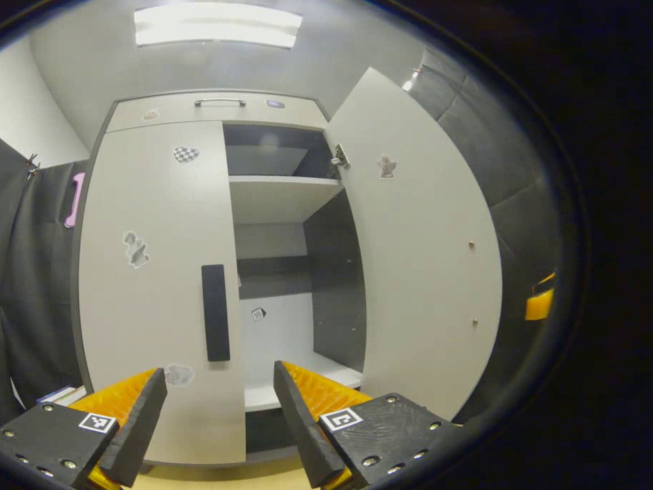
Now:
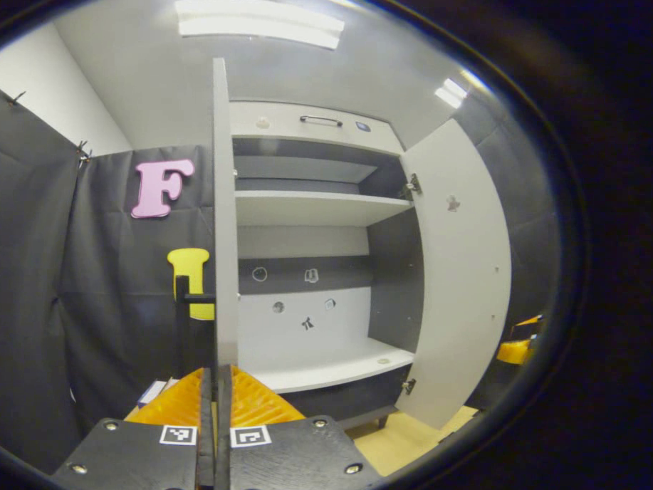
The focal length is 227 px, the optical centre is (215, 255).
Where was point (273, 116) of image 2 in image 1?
[165, 106]
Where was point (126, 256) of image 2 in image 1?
[58, 265]
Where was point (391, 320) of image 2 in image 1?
[335, 332]
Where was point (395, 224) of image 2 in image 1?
[329, 213]
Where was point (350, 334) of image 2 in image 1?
[289, 349]
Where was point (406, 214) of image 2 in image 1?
[339, 198]
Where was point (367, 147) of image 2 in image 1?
[277, 123]
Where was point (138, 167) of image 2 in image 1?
[75, 177]
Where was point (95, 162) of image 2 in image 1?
[40, 174]
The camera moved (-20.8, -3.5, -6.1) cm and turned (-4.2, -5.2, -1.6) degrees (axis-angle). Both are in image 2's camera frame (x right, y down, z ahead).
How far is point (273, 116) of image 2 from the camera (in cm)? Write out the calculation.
Match in image 1: (165, 106)
Lens distortion: too large to triangulate
Depth ≈ 44.8 cm
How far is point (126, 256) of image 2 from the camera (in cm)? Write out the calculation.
Match in image 1: (58, 265)
Lens distortion: too large to triangulate
Depth ≈ 91.5 cm
